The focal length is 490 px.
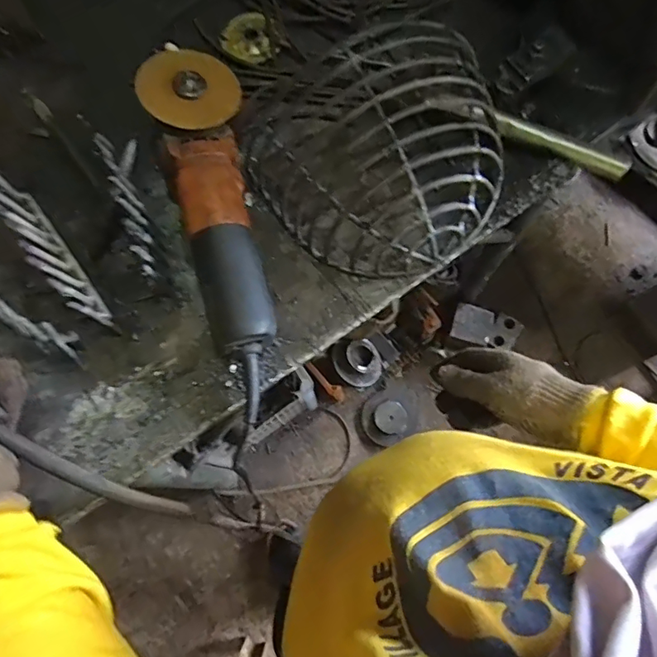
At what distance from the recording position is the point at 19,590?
298 mm

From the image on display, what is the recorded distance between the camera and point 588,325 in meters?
1.358

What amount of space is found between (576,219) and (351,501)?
1396 millimetres

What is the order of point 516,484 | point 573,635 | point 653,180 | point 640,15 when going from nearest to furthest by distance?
1. point 573,635
2. point 516,484
3. point 640,15
4. point 653,180

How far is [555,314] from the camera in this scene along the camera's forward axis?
1.376 meters

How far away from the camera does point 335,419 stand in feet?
4.330

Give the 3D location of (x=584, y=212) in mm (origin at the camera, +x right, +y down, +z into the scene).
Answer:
(758, -344, 1454)

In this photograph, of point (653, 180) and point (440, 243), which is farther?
point (653, 180)

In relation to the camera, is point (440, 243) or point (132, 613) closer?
point (440, 243)

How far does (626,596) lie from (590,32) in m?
0.506

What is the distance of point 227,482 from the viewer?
1230mm

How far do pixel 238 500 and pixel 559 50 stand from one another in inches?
44.26

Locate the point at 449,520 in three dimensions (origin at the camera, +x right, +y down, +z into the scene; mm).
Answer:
(70, 111, 284)

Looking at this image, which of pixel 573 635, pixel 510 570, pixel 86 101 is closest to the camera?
pixel 573 635

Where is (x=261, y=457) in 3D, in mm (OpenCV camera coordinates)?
(-175, 340, 1288)

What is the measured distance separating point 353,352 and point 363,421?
21.5 centimetres

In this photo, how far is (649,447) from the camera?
15.04 inches

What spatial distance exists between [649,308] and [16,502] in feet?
5.164

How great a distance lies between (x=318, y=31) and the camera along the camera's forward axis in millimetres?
567

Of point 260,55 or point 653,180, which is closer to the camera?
point 260,55

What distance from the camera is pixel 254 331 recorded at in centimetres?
41.5

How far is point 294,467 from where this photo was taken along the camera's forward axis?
4.253ft

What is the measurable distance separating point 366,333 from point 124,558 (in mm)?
835
